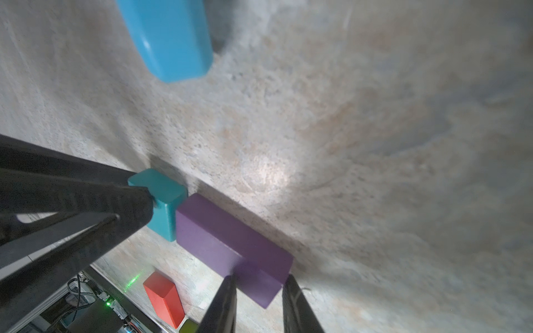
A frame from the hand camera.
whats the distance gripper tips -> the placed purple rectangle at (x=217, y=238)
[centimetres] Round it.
The gap is 3 cm.
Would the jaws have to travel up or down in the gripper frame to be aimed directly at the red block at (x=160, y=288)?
Go down.
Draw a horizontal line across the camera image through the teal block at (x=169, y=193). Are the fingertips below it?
Yes.
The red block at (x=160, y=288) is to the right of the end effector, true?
no
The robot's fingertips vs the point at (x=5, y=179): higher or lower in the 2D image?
The robot's fingertips are lower in the 2D image.
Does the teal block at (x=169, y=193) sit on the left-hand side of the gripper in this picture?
yes
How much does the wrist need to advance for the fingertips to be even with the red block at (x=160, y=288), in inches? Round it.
About 2 in along the axis.
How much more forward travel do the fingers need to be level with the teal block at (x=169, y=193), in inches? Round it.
1 in along the approach axis.
